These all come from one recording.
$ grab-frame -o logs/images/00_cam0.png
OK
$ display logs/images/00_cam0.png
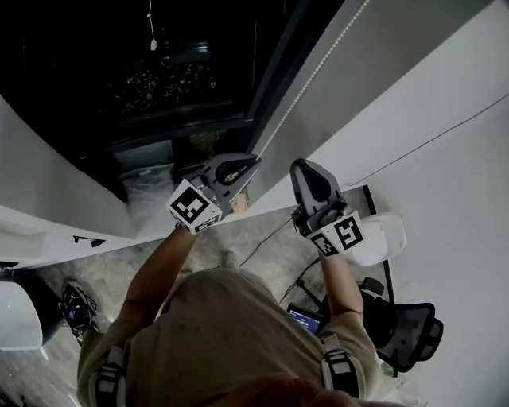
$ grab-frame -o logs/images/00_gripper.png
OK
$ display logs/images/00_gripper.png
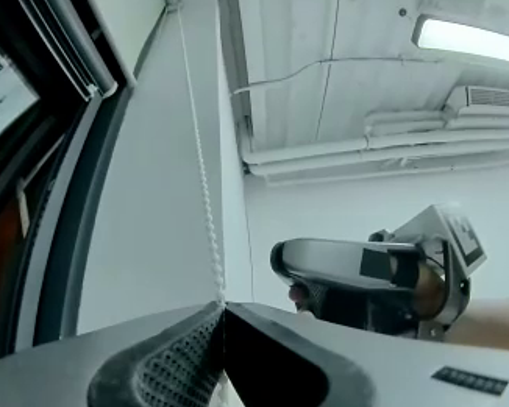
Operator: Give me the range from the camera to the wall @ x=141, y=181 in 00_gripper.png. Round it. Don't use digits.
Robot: forty centimetres
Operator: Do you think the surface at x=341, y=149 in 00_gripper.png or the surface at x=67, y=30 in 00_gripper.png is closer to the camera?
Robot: the surface at x=67, y=30 in 00_gripper.png
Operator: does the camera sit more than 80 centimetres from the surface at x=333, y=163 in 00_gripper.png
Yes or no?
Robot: yes
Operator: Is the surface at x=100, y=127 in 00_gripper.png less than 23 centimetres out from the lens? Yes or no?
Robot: no
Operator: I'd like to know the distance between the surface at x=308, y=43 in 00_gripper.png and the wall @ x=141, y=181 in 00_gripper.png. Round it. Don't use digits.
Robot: one hundred fifty-two centimetres
